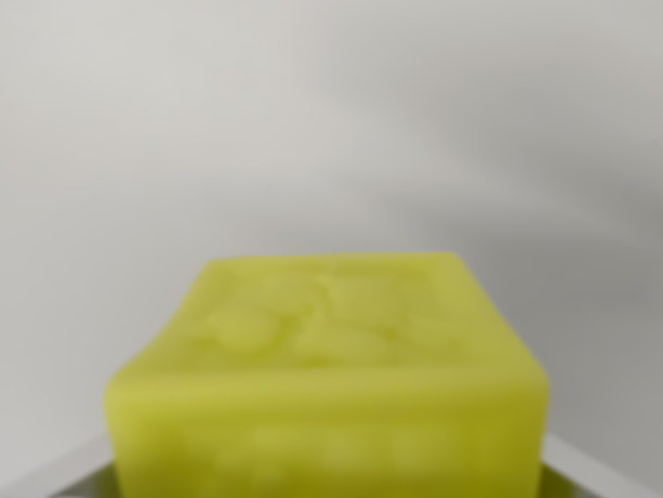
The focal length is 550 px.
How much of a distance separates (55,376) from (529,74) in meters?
0.260

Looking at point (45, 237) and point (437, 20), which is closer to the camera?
point (437, 20)

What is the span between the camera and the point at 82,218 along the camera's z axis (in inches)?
9.90

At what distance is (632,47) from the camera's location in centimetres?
22.3

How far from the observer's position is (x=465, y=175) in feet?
0.786

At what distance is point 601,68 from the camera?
0.226m

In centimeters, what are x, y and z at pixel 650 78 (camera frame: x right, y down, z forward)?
(13.1, -7.0, 22.6)

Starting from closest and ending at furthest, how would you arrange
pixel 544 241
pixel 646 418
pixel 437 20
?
pixel 437 20 → pixel 544 241 → pixel 646 418

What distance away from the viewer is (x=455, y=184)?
24.1 centimetres

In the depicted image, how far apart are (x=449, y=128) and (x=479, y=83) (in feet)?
0.070

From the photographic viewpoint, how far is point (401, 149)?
0.238 metres

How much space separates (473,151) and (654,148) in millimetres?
76

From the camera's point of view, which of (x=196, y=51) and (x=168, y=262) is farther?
(x=168, y=262)

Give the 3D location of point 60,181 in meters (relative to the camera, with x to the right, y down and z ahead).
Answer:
(-0.121, -0.030, 0.248)

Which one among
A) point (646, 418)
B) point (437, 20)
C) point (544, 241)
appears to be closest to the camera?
point (437, 20)

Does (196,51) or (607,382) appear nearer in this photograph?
(196,51)

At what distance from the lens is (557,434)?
0.271m

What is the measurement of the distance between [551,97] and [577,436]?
0.536 feet

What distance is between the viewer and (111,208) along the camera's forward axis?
25.0 centimetres

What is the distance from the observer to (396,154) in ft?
0.783

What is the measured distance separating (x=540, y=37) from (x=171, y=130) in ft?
0.521

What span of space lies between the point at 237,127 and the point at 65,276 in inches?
4.26

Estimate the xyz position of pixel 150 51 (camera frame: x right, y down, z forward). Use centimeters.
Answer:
(-7.5, -8.2, 23.2)
